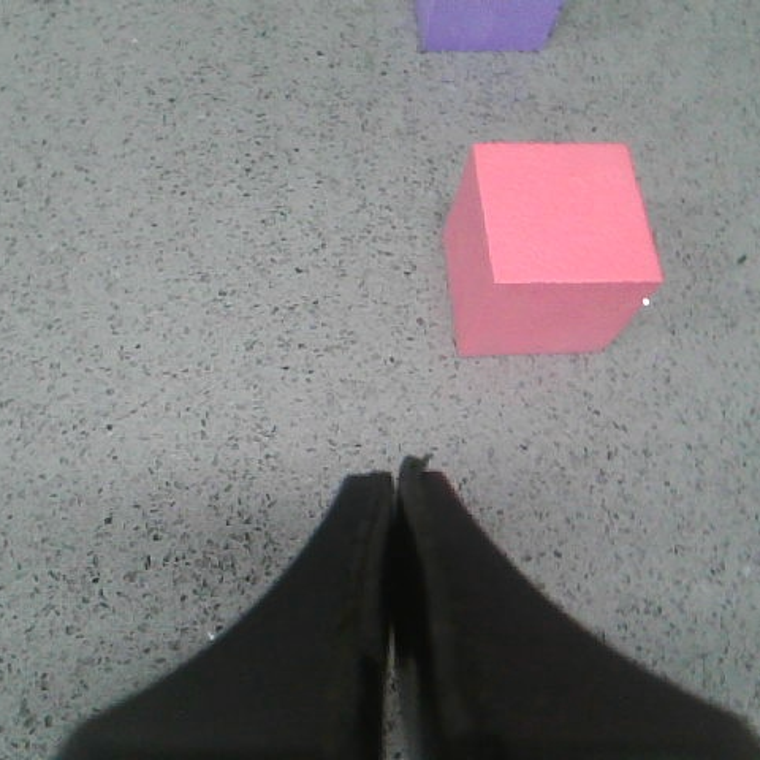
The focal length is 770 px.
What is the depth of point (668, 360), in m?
0.317
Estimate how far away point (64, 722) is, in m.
0.236
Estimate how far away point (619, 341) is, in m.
0.318
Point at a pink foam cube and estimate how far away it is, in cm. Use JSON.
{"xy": [554, 268], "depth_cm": 26.0}
